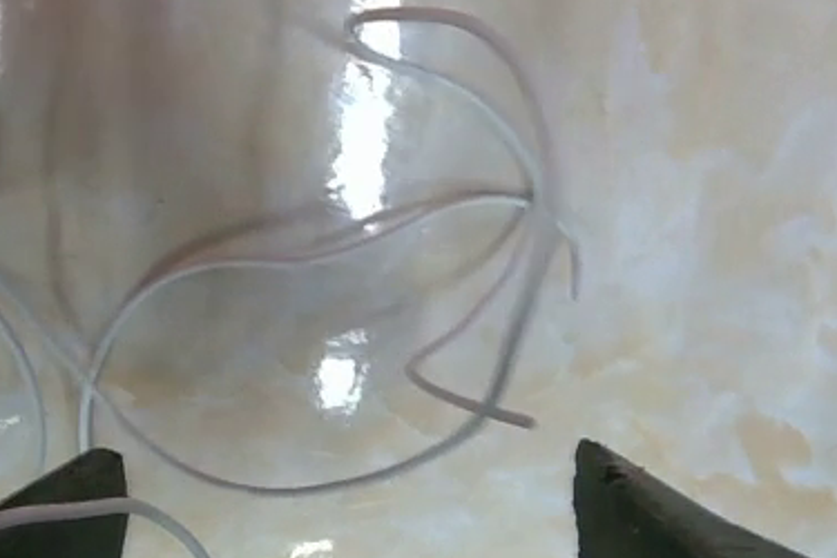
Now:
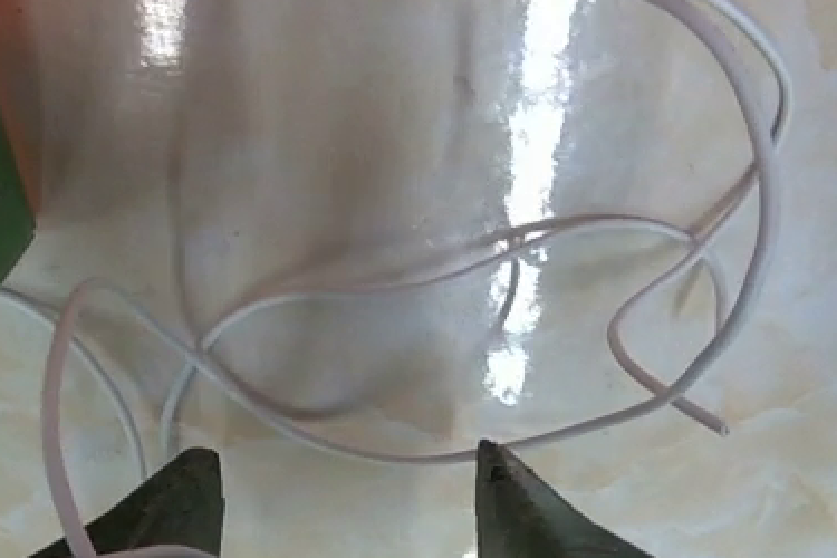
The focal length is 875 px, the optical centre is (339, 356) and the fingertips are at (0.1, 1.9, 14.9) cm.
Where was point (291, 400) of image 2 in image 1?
[201, 361]
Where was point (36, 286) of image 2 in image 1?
out of view
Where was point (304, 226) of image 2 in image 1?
[208, 204]
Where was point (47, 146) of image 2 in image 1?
out of view
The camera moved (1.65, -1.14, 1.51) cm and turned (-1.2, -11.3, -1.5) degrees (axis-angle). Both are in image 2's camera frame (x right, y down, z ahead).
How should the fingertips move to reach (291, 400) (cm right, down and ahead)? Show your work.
Match in image 1: (201, 361)
Lens distortion: small
With the camera's turn undone = (201, 361) rotated by (1.2, 11.3, 1.5) degrees = (375, 341)
Disparity in x = 375 - 291 = 84 px
Pixels from centre = 375 - 339 = 36 px
Depth = (focal length * move right - pixels from centre * move ahead) / disparity = (875 * 1.65 - 36 * 1.51) / 84 = (1443.75 - 54.36) / 84 = 1389.39 / 84 = 16.5 cm
Right of the camera = (x - centre x) * depth / focal length = (291 - 339) * 16.5 / 875 = -0.9 cm
Down from the camera = (y - centre y) * depth / focal length = (400 - 356) * 16.5 / 875 = 0.8 cm
From the fingertips = (right, down, depth) - fingertips = (-0.9, 0.8, 16.5) - (0.1, 1.9, 14.9) = (-1.0, -1.1, 1.6) cm
If I closed now, would that point be between the fingertips? no
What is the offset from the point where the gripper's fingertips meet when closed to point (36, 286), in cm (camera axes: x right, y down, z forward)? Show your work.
Match in image 1: out of view, so can't triangulate
Estimated depth ~ 14.5 cm
Right of the camera = (x - centre x) * depth / focal length = (36 - 339) * 14.5 / 875 = -5.0 cm
Down from the camera = (y - centre y) * depth / focal length = (286 - 356) * 14.5 / 875 = -1.2 cm
From the fingertips = (right, down, depth) - fingertips = (-5.0, -1.2, 14.5) - (0.1, 1.9, 14.9) = (-5.1, -3.1, -0.4) cm
If I closed now, would that point be between the fingertips? no
